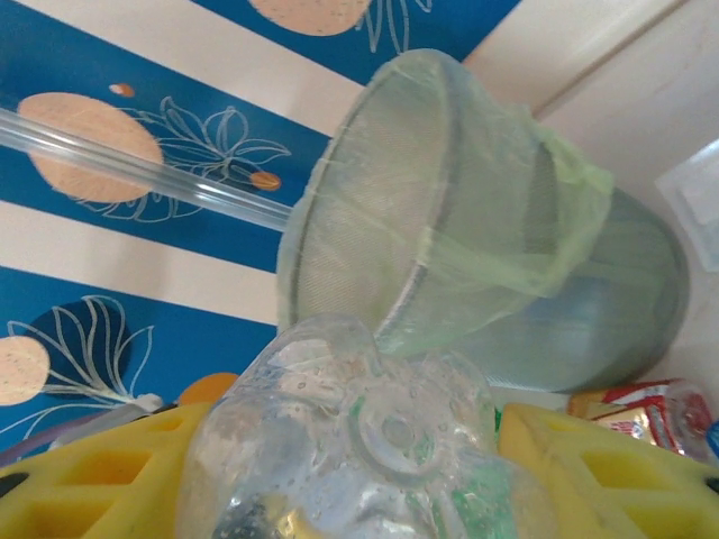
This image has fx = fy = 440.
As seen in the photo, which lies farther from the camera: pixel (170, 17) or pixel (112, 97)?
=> Pixel (112, 97) is deeper.
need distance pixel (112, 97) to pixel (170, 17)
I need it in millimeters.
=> Around 205 millimeters, point to point.
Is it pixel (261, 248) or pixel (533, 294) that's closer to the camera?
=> Looks like pixel (533, 294).
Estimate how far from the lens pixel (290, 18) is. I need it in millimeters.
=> Depth: 539 millimeters.
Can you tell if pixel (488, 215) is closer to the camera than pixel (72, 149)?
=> yes
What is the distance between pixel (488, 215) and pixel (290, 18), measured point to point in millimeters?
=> That's roughly 432 millimeters.
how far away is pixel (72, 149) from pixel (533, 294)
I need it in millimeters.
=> About 830 millimeters apart.
